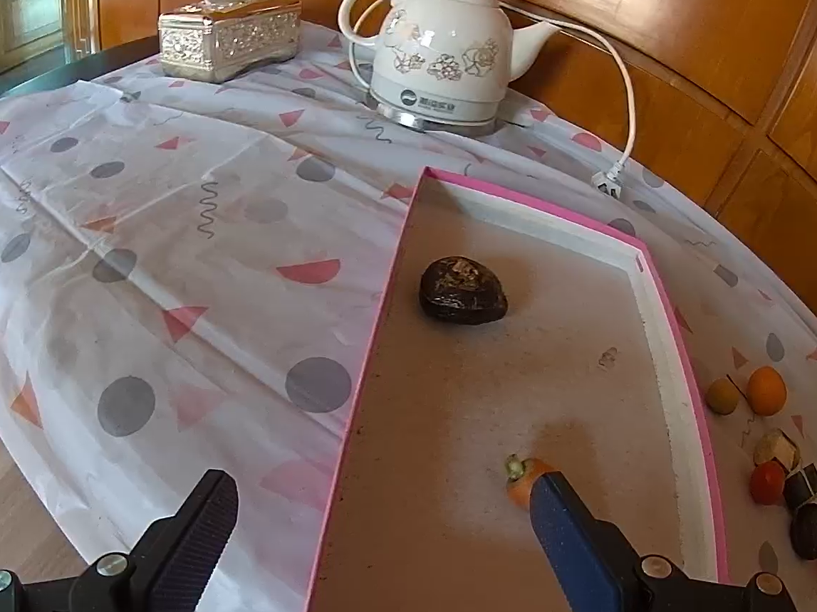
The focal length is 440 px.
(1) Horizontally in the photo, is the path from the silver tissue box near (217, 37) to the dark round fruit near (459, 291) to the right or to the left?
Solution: Right.
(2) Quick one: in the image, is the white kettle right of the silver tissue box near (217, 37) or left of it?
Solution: Right.
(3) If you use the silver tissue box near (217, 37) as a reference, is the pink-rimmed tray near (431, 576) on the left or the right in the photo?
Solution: Right.
